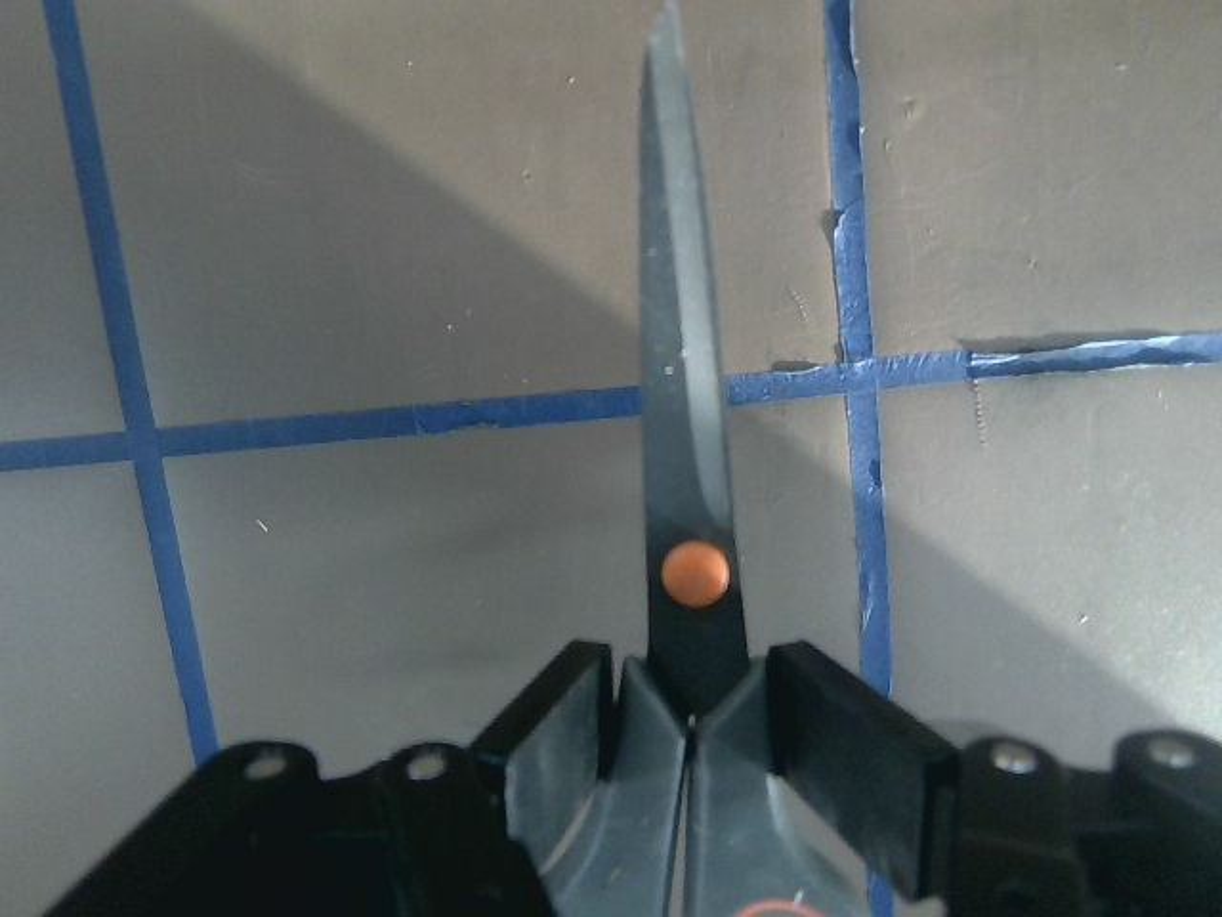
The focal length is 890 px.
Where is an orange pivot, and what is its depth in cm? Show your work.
Location: (694, 568)
Edge pixels: (672, 550), (719, 597)
Apparent size = √((719 - 672)² + (597 - 550)²) = 66 px
Physical size ≈ 1.0 cm
Distance from the camera = focal length · physical size / apparent size = 890 · 1.0 / 66 = 13.5 cm
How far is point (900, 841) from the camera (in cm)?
11.0
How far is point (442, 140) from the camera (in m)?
0.28
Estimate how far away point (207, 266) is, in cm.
28.6
